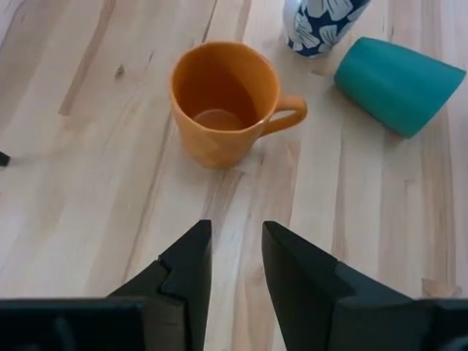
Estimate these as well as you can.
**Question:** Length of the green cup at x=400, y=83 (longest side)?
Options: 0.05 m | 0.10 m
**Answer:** 0.10 m

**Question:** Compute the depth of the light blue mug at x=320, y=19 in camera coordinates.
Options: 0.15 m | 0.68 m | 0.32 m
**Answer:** 0.32 m

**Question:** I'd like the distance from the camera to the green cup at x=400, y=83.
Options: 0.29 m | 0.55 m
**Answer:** 0.29 m

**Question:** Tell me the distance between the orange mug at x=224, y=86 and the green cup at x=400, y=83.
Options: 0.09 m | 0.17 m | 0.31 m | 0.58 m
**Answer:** 0.17 m

